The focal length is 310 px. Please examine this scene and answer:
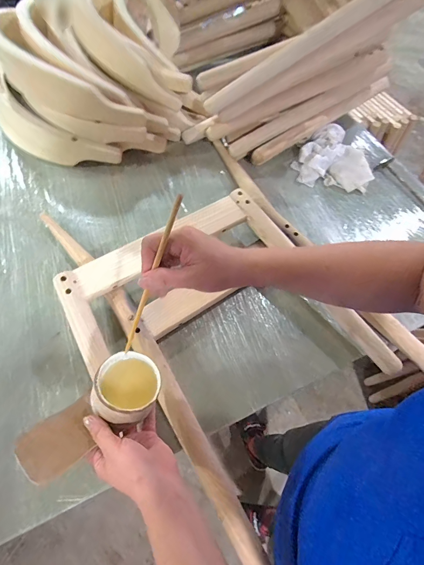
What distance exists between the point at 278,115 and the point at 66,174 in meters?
0.524

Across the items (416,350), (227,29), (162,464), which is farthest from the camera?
(227,29)

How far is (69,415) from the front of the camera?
0.373 metres

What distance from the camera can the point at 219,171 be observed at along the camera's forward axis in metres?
0.731

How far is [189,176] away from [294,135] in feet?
0.824

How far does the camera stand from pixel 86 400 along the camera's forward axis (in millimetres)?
395

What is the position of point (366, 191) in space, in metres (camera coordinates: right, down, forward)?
(0.359, -0.211, 0.718)

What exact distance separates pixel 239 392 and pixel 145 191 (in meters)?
0.465

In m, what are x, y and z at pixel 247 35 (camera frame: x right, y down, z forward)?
(0.106, -0.745, 0.930)

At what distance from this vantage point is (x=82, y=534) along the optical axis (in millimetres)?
1034

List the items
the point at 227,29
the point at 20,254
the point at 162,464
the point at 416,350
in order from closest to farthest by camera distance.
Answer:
the point at 162,464 → the point at 416,350 → the point at 20,254 → the point at 227,29

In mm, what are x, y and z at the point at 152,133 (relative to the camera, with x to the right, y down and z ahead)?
(-134, -336, 698)

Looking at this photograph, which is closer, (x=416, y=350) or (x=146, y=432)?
(x=146, y=432)

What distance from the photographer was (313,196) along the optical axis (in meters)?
0.708

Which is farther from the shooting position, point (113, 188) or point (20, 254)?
point (113, 188)

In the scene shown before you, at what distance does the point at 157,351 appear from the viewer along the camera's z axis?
49.6cm

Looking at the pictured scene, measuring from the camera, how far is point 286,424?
1231 mm

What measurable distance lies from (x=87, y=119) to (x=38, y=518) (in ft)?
2.329

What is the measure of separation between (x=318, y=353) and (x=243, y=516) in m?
0.271

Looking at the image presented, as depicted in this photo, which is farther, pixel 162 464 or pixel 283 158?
pixel 283 158

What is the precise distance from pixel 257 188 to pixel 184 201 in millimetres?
161

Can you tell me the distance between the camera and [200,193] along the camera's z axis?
0.694 m

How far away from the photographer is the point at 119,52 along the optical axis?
0.638 metres
